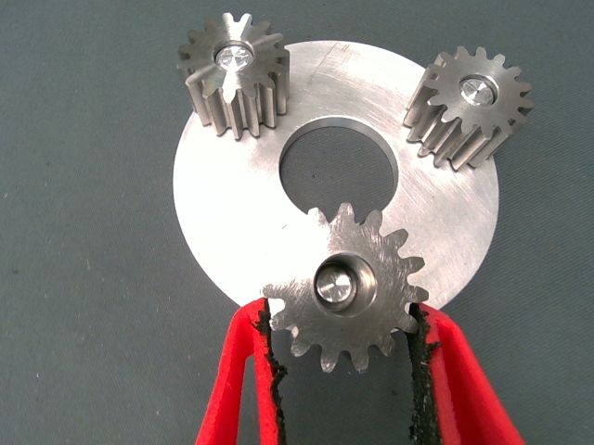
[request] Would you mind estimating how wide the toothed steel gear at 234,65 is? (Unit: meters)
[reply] ~0.038 meters.
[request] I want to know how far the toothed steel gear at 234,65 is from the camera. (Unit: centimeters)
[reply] ~12.5 centimeters.
